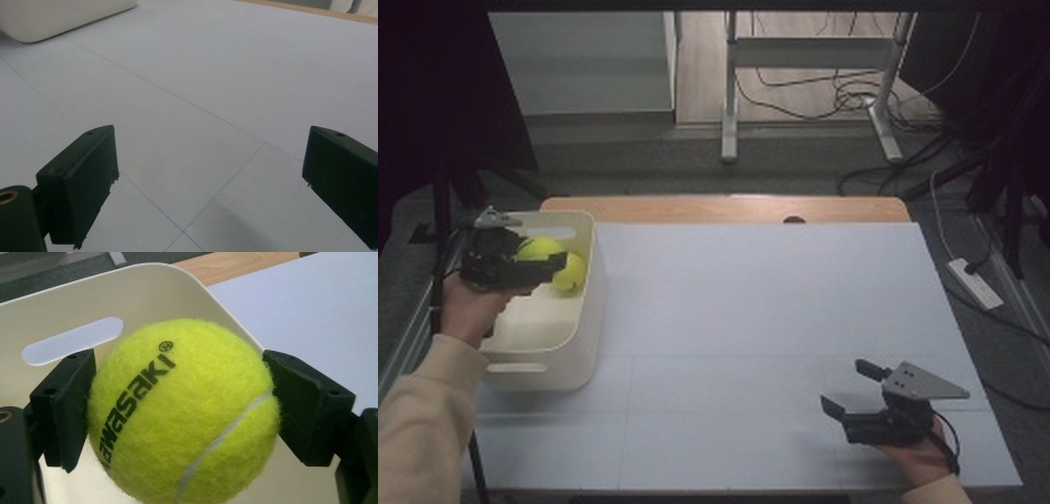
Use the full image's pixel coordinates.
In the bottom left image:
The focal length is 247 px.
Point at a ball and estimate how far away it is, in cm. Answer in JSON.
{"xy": [189, 422], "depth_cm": 7.1}
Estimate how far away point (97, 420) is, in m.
0.087
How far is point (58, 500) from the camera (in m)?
0.228
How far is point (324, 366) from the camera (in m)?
0.309
